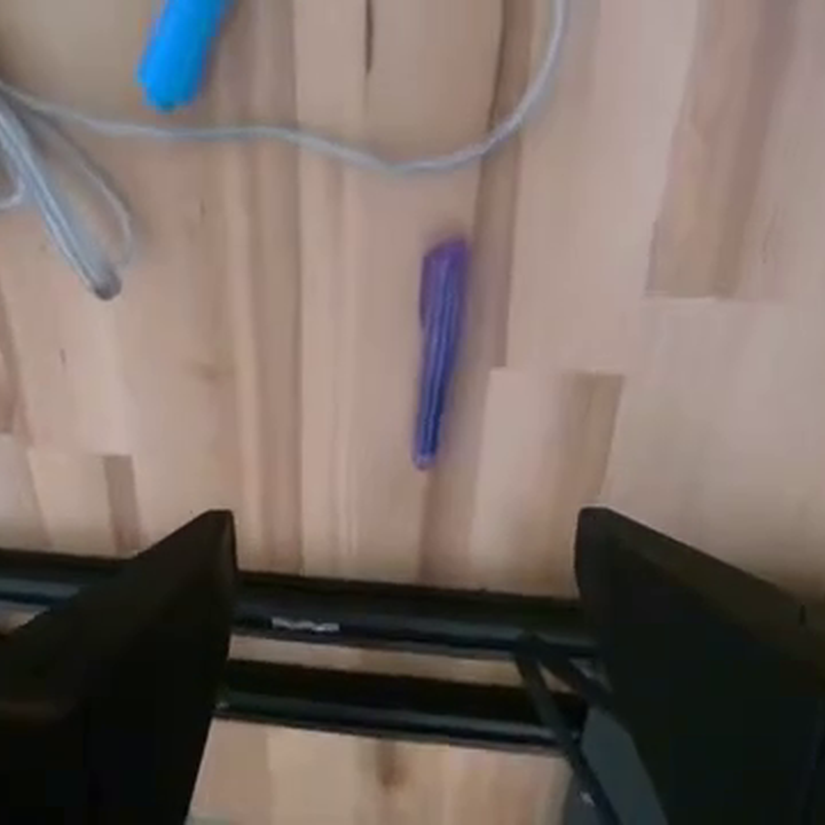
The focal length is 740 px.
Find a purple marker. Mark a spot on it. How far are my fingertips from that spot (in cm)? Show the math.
Where the fingertips would meet: at (414, 549), depth: about 11.0 cm
Purple marker: at (441, 347), depth: about 25.2 cm
Forward = object depth - fingertip depth = 25.2 - 11.0 = 14.2 cm
Right of the fingertips: about 2.2 cm
Down from the fingertips: about -4.4 cm
Total distance = sqrt(forward^2 + right^2 + down^2) = sqrt(14.2^2 + 2.2^2 + (-4.4)^2) = 15.0 cm
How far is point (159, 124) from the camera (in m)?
0.234
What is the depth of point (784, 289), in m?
0.234
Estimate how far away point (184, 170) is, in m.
0.240
